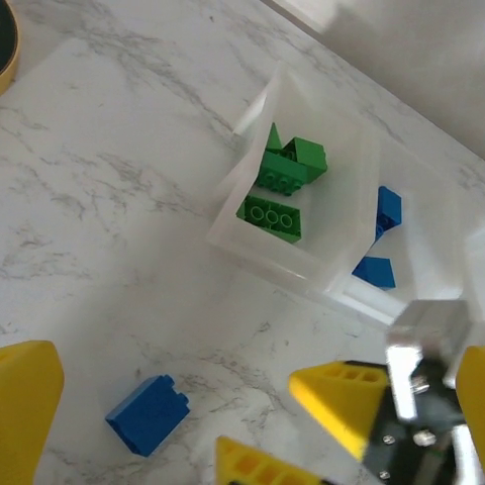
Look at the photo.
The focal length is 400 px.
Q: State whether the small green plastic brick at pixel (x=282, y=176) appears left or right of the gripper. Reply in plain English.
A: Compared with the jaws, the small green plastic brick at pixel (x=282, y=176) is off to the right.
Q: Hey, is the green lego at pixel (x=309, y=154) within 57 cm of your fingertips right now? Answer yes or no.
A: Yes.
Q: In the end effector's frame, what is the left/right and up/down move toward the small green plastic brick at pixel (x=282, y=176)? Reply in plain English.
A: The alignment correction needed for the small green plastic brick at pixel (x=282, y=176) in the gripper's own frame is 2.0 cm to the right and 6.3 cm down.
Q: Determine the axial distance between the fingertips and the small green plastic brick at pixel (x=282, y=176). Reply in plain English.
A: The remaining forward travel before the fingers are even with the small green plastic brick at pixel (x=282, y=176) is 29.9 cm.
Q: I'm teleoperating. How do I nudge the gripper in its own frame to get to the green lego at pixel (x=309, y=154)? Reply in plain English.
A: The hand-frame displacement from the fingertips to the green lego at pixel (x=309, y=154) is 5.0 cm to the right, 5.2 cm down and 33.7 cm forward.
